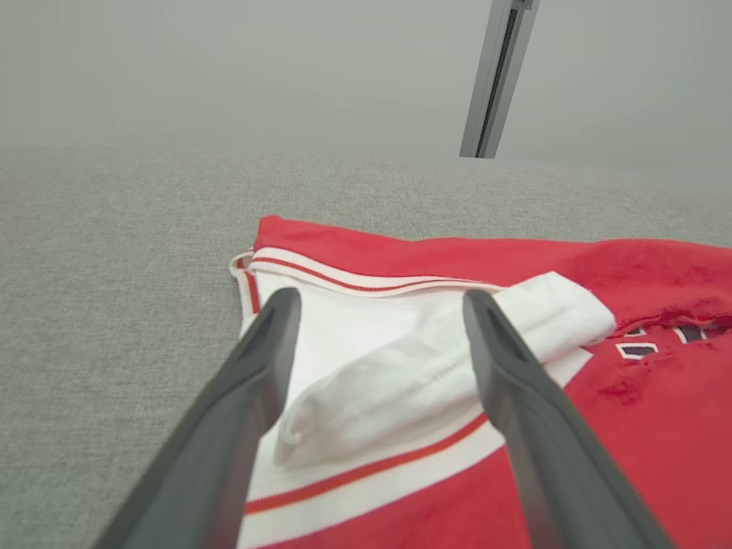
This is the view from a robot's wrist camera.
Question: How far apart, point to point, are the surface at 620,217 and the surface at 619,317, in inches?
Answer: 5.4 inches.

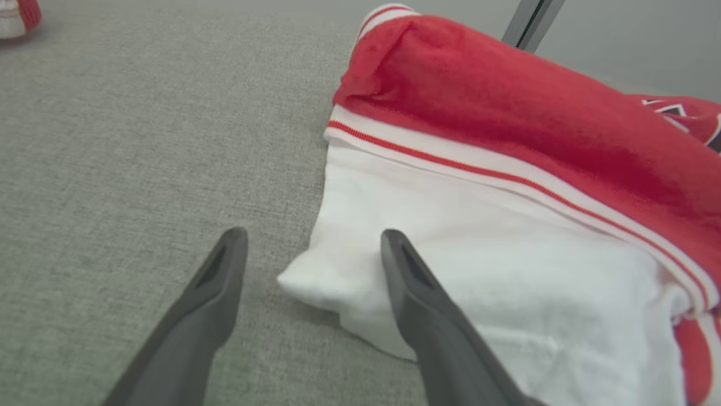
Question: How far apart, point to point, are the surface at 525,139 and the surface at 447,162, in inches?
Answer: 1.3 inches.

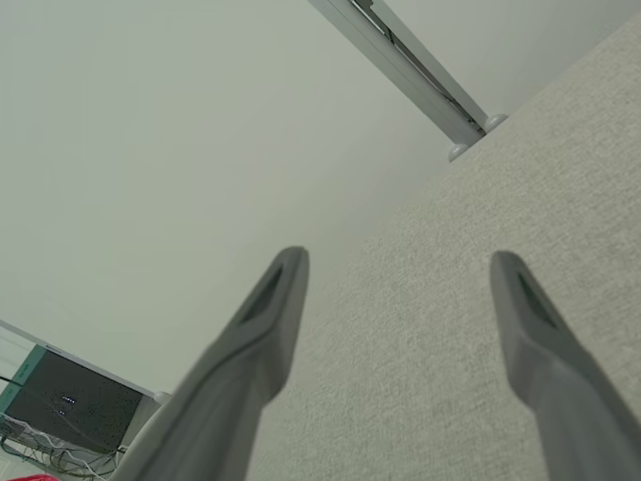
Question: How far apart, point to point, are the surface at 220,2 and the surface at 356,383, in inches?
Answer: 21.7 inches.

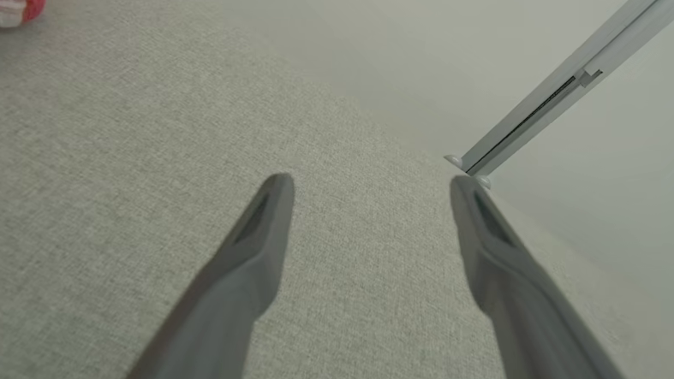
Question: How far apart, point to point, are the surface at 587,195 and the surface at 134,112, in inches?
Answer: 30.3 inches.

